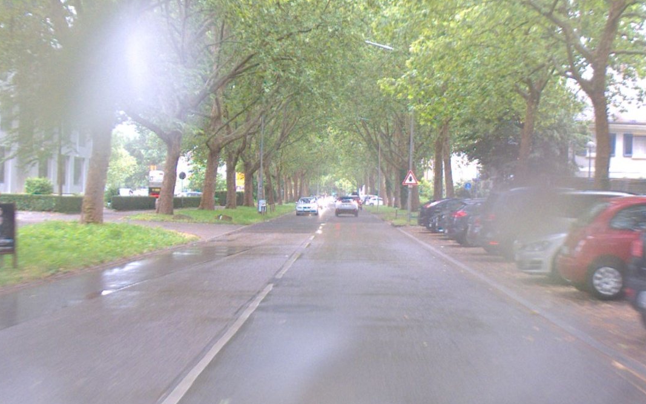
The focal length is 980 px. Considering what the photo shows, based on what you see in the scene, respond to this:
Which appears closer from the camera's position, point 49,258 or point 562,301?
point 562,301

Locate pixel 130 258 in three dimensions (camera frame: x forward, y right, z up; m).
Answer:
(24.49, -4.75, -1.34)

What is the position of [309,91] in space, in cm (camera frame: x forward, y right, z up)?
(4893, -67, 524)

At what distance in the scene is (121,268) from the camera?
2294 centimetres

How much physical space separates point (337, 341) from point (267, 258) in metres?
15.0

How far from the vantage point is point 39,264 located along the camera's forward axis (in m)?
20.0

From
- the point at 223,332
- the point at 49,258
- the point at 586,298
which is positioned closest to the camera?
the point at 223,332

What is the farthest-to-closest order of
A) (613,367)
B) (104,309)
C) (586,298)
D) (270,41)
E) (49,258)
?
(270,41)
(49,258)
(586,298)
(104,309)
(613,367)

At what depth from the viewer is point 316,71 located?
48159 millimetres

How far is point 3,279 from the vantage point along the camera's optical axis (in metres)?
17.1

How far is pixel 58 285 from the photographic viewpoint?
1817 centimetres

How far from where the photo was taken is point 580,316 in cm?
1283

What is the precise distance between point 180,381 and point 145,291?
337 inches

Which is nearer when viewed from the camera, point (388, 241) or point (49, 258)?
point (49, 258)

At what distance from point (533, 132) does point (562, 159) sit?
9.75 meters

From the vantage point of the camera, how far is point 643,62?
37.8 m

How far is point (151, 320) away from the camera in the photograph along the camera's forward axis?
12.9 m

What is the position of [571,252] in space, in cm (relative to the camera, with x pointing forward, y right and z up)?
(1516, 390, -75)

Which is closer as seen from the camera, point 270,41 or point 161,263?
point 161,263

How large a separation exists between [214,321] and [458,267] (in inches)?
431

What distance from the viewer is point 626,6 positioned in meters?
29.3

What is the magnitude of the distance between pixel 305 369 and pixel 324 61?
39171 mm

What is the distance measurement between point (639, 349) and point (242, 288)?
339 inches
